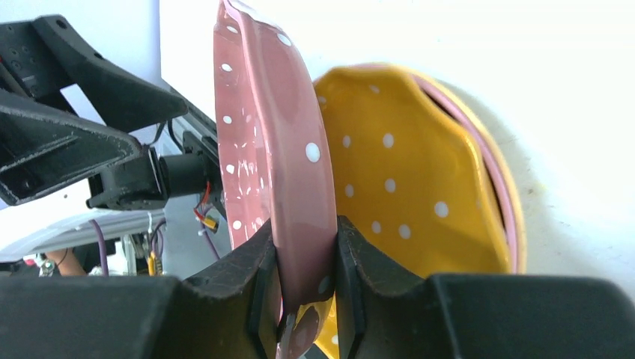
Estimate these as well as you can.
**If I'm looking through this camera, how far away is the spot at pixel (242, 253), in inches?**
The spot at pixel (242, 253) sits about 3.7 inches away.

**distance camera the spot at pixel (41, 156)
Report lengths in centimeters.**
It's roughly 19.8 centimeters from the lens.

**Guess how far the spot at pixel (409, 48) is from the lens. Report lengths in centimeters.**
The depth is 20.1 centimeters.

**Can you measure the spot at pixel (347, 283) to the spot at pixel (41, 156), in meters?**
Approximately 0.214 meters.

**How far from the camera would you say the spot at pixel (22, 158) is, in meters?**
Roughly 0.197 meters.

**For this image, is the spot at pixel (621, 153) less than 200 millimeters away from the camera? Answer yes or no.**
Yes.

